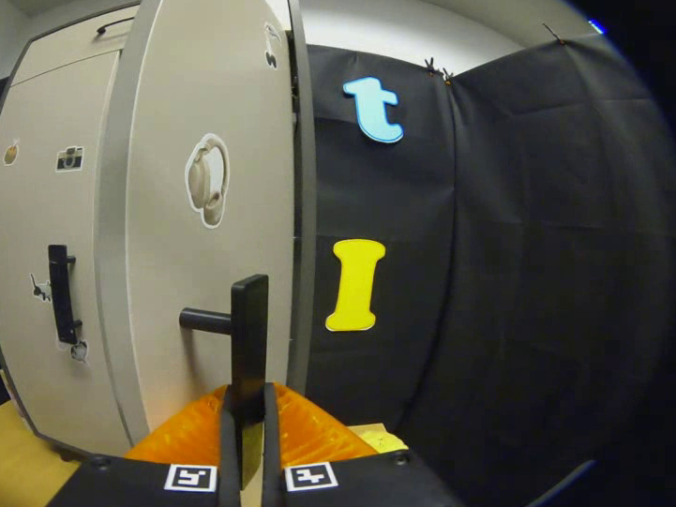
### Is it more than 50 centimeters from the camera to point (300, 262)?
Nope

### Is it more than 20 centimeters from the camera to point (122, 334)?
Nope

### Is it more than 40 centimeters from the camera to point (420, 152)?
Yep

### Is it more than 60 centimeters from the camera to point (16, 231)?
Nope

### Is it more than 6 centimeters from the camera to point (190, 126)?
Yep

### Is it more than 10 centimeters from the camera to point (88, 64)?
Yep

